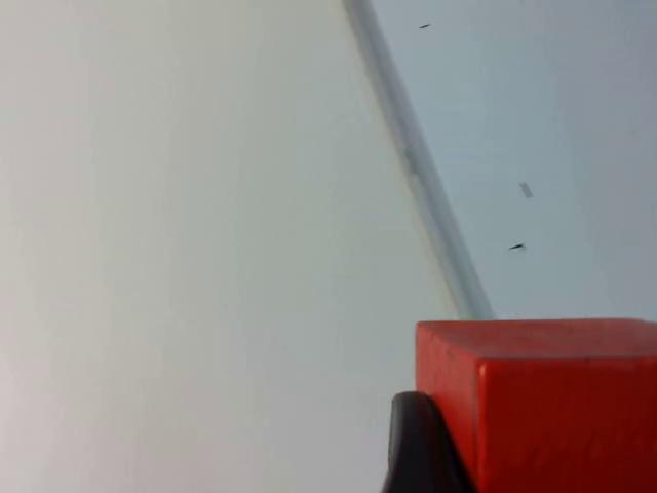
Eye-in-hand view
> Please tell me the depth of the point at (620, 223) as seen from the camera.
About 43.1 centimeters
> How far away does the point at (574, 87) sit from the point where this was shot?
About 47.2 centimeters
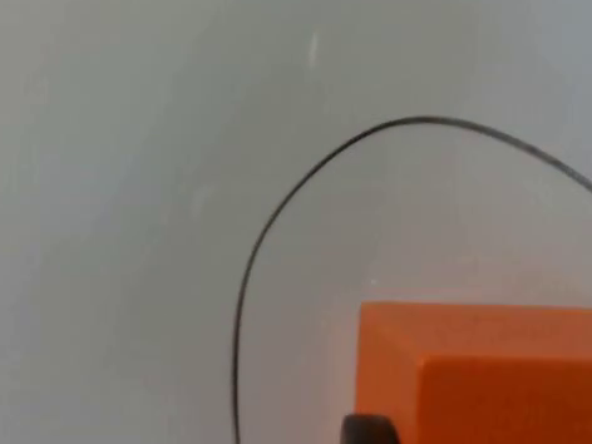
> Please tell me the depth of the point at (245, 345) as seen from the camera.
About 15.2 centimeters
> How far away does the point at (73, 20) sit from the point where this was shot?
About 15.0 centimeters
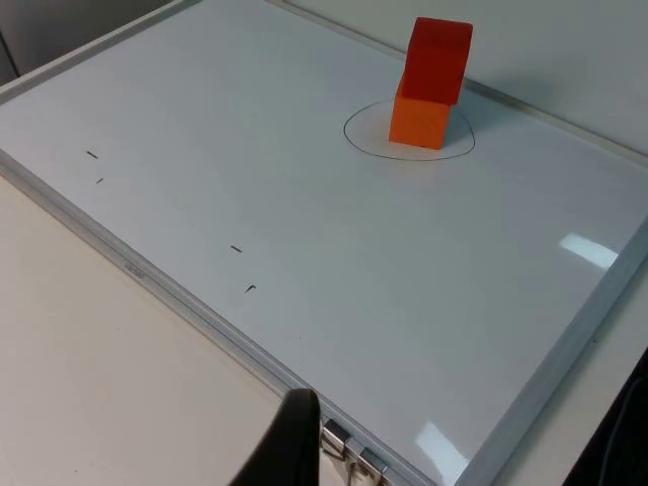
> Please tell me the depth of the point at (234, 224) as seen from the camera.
About 52.8 centimeters
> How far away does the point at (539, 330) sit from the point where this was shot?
About 45.7 centimeters
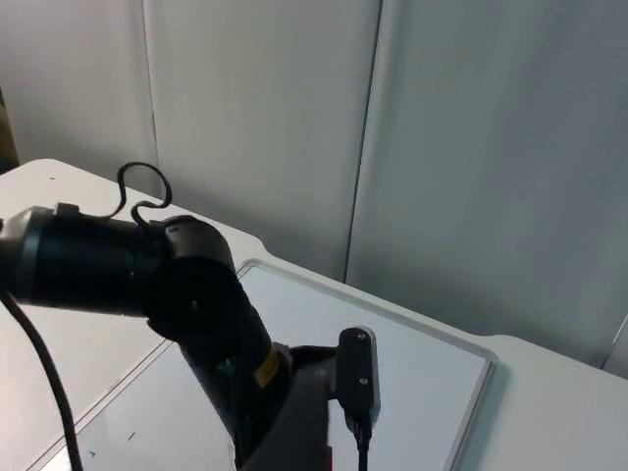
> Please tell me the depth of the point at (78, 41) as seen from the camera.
About 102.5 centimeters
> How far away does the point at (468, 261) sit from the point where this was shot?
About 85.5 centimeters
